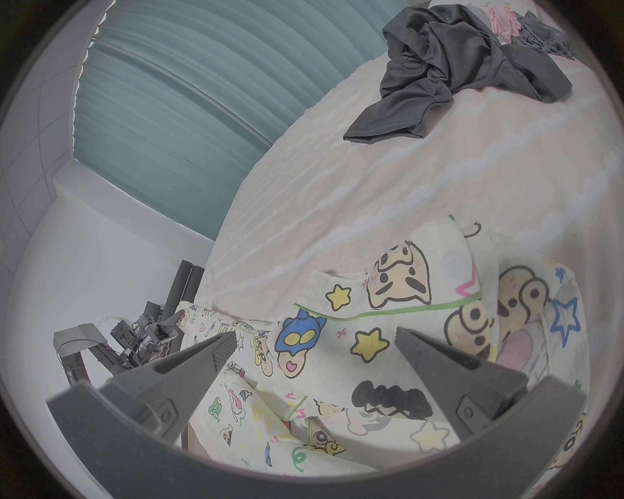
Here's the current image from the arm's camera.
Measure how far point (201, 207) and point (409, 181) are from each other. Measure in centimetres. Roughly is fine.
~222cm
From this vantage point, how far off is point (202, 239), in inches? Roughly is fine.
It's about 84in away.
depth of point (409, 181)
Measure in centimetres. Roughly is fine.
The depth is 14cm.
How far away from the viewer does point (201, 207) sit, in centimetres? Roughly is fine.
Point (201, 207) sits about 178cm away.
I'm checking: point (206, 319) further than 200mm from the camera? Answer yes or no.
yes
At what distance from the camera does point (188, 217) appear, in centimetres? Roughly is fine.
That's 187cm.
